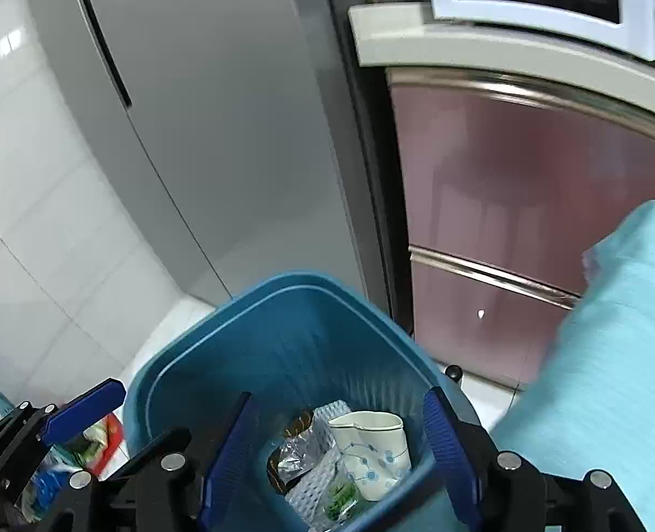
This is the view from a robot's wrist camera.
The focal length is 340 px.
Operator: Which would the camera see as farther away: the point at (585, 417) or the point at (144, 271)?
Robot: point at (144, 271)
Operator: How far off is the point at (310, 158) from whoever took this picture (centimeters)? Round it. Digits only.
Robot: 52
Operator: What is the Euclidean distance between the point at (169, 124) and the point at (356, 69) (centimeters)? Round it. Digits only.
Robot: 44
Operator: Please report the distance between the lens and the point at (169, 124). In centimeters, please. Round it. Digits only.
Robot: 64
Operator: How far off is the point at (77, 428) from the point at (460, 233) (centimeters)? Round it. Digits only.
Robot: 54
